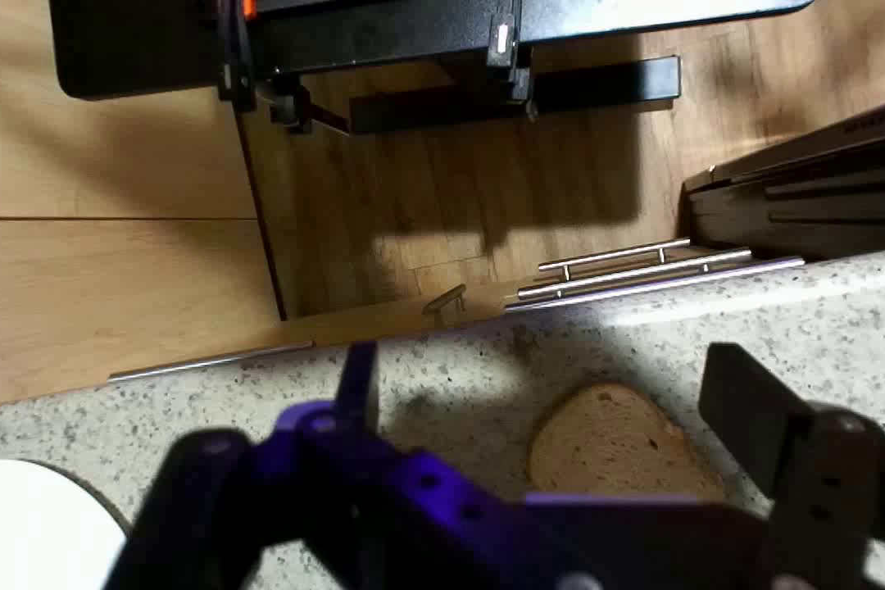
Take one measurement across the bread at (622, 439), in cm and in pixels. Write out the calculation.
Actual size ≈ 8.9 cm
Opposite edges: (531, 435), (694, 443)
Size in the image = √((694 − 531)² + (443 − 435)²) = 163 px
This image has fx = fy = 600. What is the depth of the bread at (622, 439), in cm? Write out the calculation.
Distance = focal length × actual size ÷ size in the image = 600 × 8.9 ÷ 163 = 32.8 cm
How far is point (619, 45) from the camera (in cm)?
107.3
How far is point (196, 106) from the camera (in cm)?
114.9
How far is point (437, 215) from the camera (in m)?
1.281
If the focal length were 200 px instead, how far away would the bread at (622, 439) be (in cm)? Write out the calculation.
Distance = focal length × actual size ÷ size in the image = 200 × 8.9 ÷ 163 = 10.9 cm
